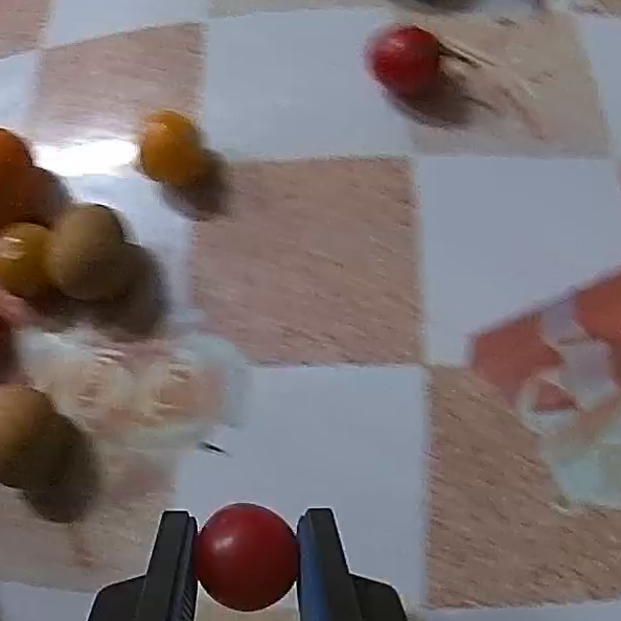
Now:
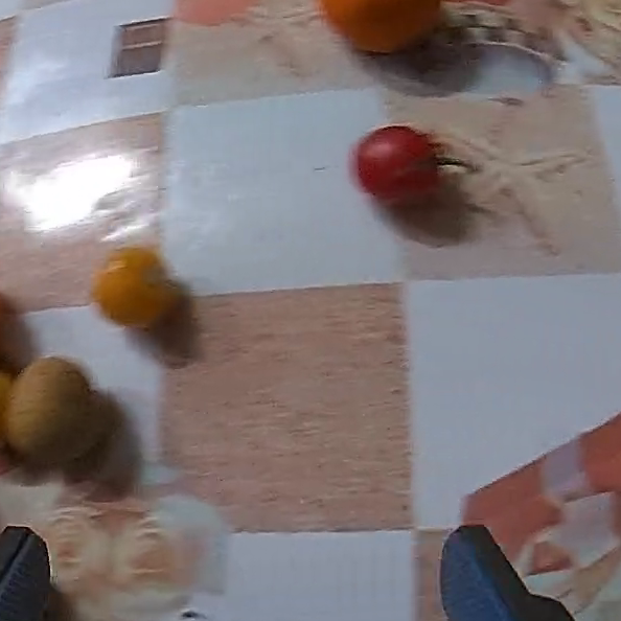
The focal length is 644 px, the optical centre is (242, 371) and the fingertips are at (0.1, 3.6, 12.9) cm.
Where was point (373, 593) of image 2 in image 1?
[386, 424]
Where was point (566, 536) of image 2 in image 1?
[567, 378]
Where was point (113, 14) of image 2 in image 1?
out of view
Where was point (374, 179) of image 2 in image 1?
[387, 67]
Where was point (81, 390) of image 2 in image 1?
[116, 233]
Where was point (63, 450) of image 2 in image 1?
[96, 284]
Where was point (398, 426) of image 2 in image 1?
[409, 274]
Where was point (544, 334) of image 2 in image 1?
[538, 203]
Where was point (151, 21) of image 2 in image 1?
out of view
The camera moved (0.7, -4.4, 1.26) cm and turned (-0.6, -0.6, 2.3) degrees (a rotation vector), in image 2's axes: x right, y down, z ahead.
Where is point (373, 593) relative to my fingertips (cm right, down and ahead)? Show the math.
Same point in image 1: (386, 424)
Lens distortion: noticeable, but triangulation still works here
Without the rotation = (386, 424) rotated by (0.6, 0.6, -2.3) degrees = (395, 411)
Parallax in y = 411 - 593 = -182 px
Pixels from centre = 411 - 371 = 40 px
Depth = (focal length · move down - pixels from centre · move ahead) / parallax = (644 · (-4.4) - 40 · 1.26) / (-182) = (-2833.6 - 50.4) / (-182) = -2884 / (-182) = 15.8 cm
Right of the camera ≈ 3.4 cm
Down from the camera ≈ 5.8 cm
From the fingertips = (right, down, depth) - fingertips = (3.4, 5.8, 15.8) - (0.1, 3.6, 12.9) = (3.3, 2.2, 2.9) cm
Would the fingertips close on that exact spot? no
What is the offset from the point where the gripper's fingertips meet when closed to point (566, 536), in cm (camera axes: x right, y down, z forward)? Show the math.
Same point in image 1: (567, 378)
Lens distortion: too large to triangulate
Depth by eye ≈ 14.2 cm
Right of the camera ≈ 8.0 cm
Down from the camera ≈ 4.1 cm
From the fingertips = (right, down, depth) - fingertips = (8.0, 4.1, 14.2) - (0.1, 3.6, 12.9) = (7.9, 0.5, 1.3) cm
Would the fingertips close on that exact spot? no
